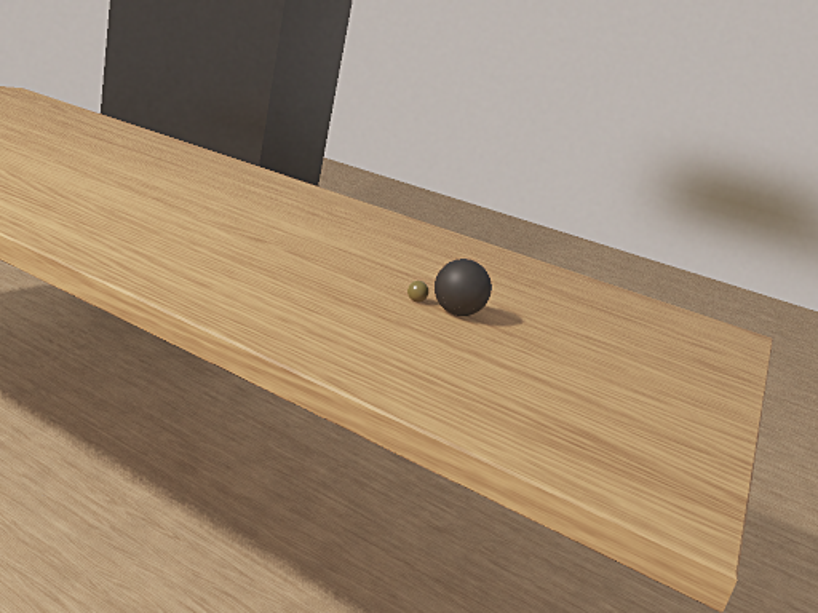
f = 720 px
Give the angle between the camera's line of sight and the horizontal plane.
18 deg.

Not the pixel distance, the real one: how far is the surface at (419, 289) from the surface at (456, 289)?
5.5 cm.

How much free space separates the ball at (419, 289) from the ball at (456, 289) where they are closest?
0.9 cm.

